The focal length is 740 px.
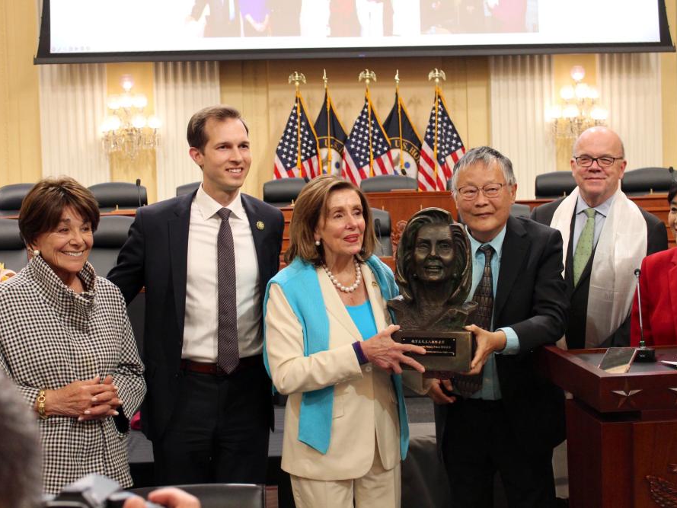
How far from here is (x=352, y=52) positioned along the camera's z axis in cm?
871

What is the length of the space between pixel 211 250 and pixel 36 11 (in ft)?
27.0

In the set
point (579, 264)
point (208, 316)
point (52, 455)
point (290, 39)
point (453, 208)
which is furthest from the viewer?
point (290, 39)

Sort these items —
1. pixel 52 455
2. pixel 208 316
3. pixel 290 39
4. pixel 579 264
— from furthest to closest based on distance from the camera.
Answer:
1. pixel 290 39
2. pixel 579 264
3. pixel 208 316
4. pixel 52 455

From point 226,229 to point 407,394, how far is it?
166cm

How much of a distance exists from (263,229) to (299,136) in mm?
6749

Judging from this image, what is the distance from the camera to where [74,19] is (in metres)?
8.56

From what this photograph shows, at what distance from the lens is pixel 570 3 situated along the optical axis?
8662 millimetres

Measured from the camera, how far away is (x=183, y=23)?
8616 millimetres

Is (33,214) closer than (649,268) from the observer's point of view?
Yes

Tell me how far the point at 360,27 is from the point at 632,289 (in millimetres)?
6802

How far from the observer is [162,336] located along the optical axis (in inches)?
83.8

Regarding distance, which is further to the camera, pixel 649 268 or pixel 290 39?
pixel 290 39

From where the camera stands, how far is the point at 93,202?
1.93 meters

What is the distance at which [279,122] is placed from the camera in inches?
367

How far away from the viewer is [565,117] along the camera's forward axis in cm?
923

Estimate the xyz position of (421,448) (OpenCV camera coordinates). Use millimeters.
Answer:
(320, 752, 2858)

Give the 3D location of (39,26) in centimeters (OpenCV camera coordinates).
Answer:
(-364, -278, 906)

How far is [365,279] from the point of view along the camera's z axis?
1982 mm

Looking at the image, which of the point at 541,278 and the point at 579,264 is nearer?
the point at 541,278

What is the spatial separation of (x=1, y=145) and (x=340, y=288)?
340 inches

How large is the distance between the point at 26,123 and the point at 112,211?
11.9 ft

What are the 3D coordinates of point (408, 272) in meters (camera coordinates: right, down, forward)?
(0.18, 0.05, 1.92)
